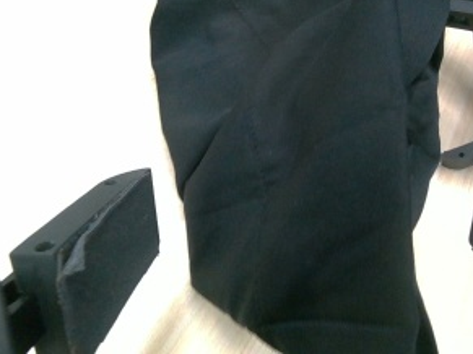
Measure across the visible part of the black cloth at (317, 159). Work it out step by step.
True size ≈ 11.7 cm
Endpoints: (173, 159), (438, 159)
Size in the image = 438 - 173 = 265 px
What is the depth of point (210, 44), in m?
0.184
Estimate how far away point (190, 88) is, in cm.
17.6
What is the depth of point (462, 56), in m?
0.313
